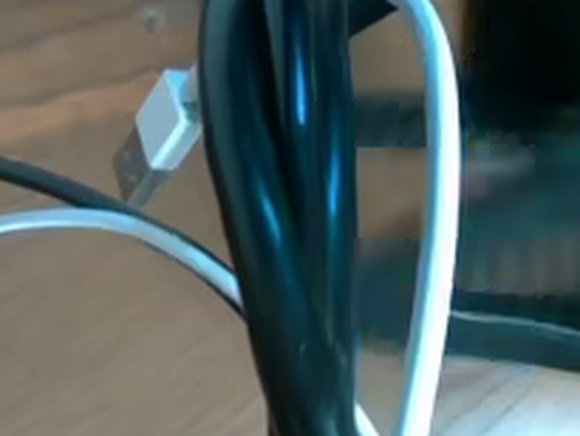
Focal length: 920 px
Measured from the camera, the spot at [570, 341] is 14.2 centimetres away.
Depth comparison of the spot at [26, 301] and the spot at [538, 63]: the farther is the spot at [26, 301].
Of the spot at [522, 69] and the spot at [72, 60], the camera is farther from the spot at [72, 60].
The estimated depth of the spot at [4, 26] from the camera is 41.2 centimetres.
